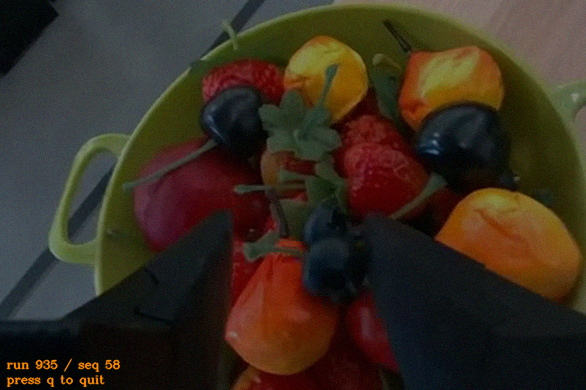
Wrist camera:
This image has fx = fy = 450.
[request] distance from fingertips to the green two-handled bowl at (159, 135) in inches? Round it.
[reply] about 3 in
